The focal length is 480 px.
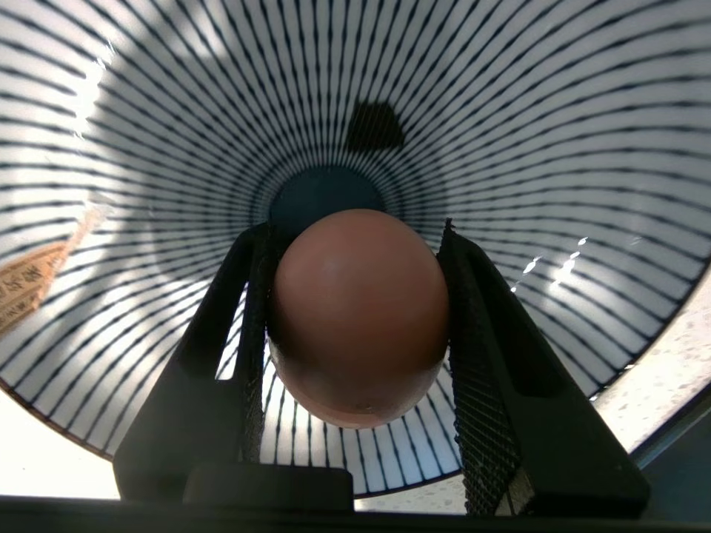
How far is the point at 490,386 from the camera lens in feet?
0.277

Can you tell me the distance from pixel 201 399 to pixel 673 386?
19.8 cm

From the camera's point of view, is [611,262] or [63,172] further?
[611,262]

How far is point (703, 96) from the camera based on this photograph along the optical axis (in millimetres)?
136

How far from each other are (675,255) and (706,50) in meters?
0.059

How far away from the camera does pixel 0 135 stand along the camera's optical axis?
0.111 metres

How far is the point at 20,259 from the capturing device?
12.3cm

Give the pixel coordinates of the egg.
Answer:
(359, 316)

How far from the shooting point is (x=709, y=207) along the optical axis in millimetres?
152

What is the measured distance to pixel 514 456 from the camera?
0.073 metres

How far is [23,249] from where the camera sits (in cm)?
12.3

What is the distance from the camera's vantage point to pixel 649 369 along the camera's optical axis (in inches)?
7.64

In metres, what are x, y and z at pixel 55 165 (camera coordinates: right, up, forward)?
(-0.079, 0.027, 0.119)

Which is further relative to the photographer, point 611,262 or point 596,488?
point 611,262

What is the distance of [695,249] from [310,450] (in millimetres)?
137

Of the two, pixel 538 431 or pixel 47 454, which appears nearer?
pixel 538 431

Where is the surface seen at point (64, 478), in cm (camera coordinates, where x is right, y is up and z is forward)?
(-11.1, -8.1, 17.2)
